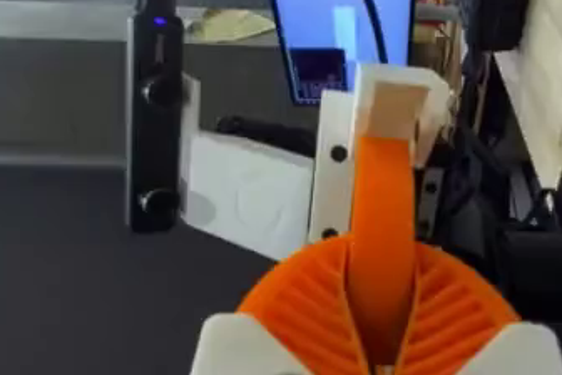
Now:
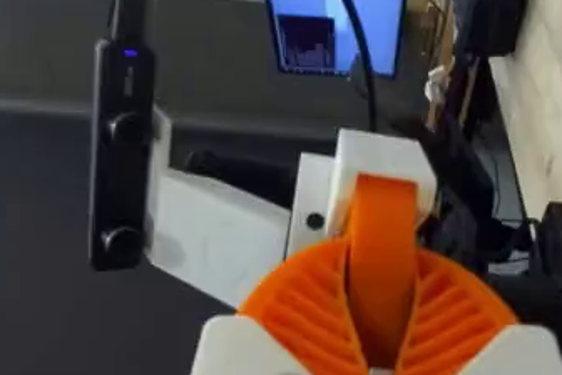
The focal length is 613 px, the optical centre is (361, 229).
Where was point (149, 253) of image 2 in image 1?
[183, 214]
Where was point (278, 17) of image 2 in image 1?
[290, 51]
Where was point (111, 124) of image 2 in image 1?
[144, 90]
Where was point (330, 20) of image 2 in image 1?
[340, 51]
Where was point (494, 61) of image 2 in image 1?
[501, 59]
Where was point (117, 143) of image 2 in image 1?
[151, 105]
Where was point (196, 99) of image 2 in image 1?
hidden
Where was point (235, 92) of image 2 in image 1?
hidden
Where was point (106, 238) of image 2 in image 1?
[142, 200]
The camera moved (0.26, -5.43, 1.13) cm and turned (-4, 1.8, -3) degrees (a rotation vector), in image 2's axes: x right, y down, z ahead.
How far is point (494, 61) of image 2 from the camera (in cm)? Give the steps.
In image 1: (501, 59)
Lens distortion: small
Without the rotation = (501, 59) rotated by (4, -1.8, 3) degrees = (494, 21)
Parallax in y = 21 − 61 = -40 px
Pixels from centre = 21 − 229 = -208 px
Depth = (focal length × move down − pixels from centre × move ahead) ÷ parallax = (613 × (-5.43) − (-208) × 1.13) ÷ (-40) = (-3328.59 − (-235.04)) ÷ (-40) = -3093.55 ÷ (-40) = 77.3 cm
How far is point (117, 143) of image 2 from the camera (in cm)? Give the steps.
In image 1: (151, 105)
Lens distortion: small
Without the rotation = (151, 105) rotated by (4, -1.8, 3) degrees = (133, 46)
Parallax in y = 46 − 143 = -97 px
Pixels from centre = 46 − 229 = -183 px
Depth = (focal length × move down − pixels from centre × move ahead) ÷ parallax = (613 × (-5.43) − (-183) × 1.13) ÷ (-97) = (-3328.59 − (-206.79)) ÷ (-97) = -3121.8 ÷ (-97) = 32.2 cm
